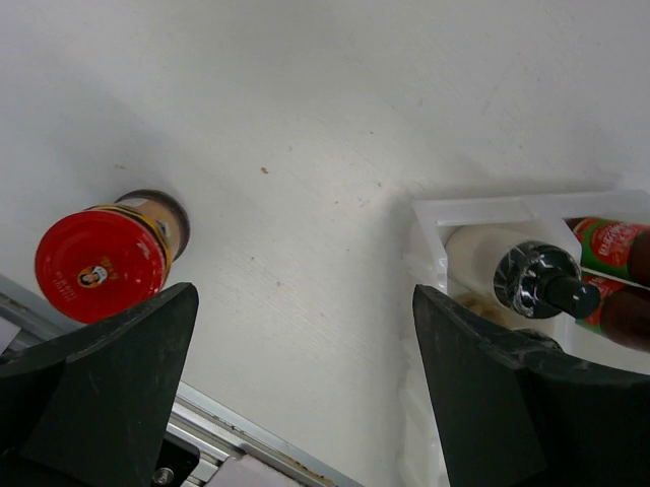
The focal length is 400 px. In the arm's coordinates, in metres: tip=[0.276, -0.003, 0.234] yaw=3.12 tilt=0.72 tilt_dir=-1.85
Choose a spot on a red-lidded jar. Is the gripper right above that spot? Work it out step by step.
Red-lidded jar: at (105, 258)
Going straight down, the gripper lands at: (260, 220)
Error right in the picture ≈ -0.093 m
Error up in the picture ≈ -0.002 m
Picture right, in the arm's axes = (cos(yaw), sin(yaw)) = (cos(3.12), sin(3.12)) = (-1.000, 0.022)
Picture up, in the arm's axes = (-sin(yaw), cos(yaw)) = (-0.022, -1.000)
Move = error right × picture right + error up × picture up = -0.093 × (-1.000, 0.022) + (-0.002) × (-0.022, -1.000) = (0.093, 0.000) m
Target = tip + move = (0.276, -0.003) + (0.093, 0.000) = (0.369, -0.003) m
Distance to move = √(0.093² + 0.000²) = 0.093 m
Lined up (within 0.02 m)? 0.093 ≥ 0.02, so no
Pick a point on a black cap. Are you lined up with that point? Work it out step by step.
Black cap: at (574, 296)
Going straight down, the gripper lands at: (260, 220)
Error right in the picture ≈ 0.192 m
Error up in the picture ≈ -0.036 m
Picture right, in the arm's axes = (cos(yaw), sin(yaw)) = (cos(3.12), sin(3.12)) = (-1.000, 0.022)
Picture up, in the arm's axes = (-sin(yaw), cos(yaw)) = (-0.022, -1.000)
Move = error right × picture right + error up × picture up = 0.192 × (-1.000, 0.022) + (-0.036) × (-0.022, -1.000) = (-0.191, 0.040) m
Target = tip + move = (0.276, -0.003) + (-0.191, 0.040) = (0.085, 0.037) m
Distance to move = √((-0.191)² + 0.040²) = 0.195 m
Lined up (within 0.02 m)? 0.195 ≥ 0.02, so no
